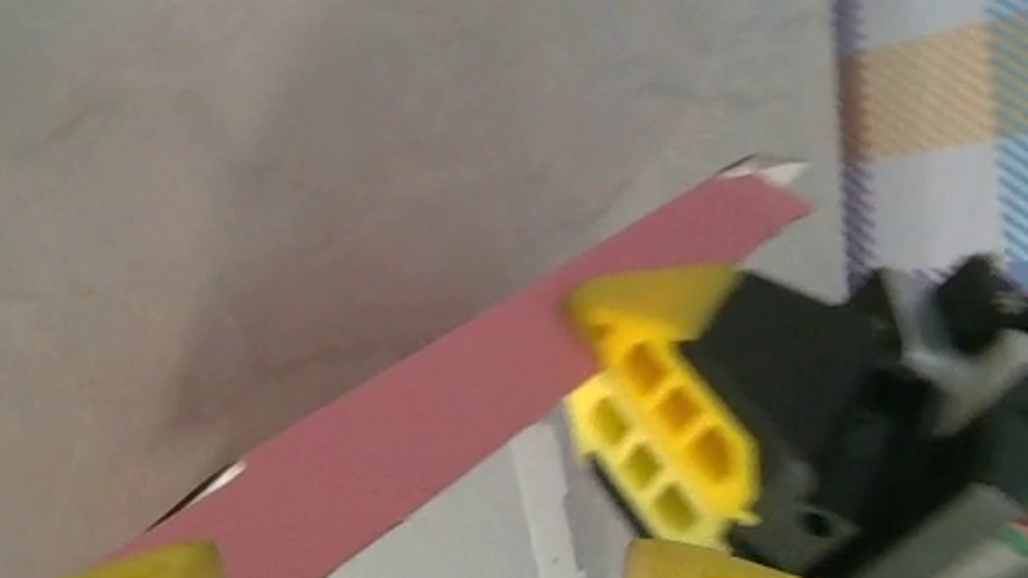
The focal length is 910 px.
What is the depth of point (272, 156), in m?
0.35
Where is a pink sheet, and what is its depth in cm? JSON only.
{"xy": [339, 479], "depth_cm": 16.4}
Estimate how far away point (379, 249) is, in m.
0.38
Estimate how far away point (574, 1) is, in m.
0.47
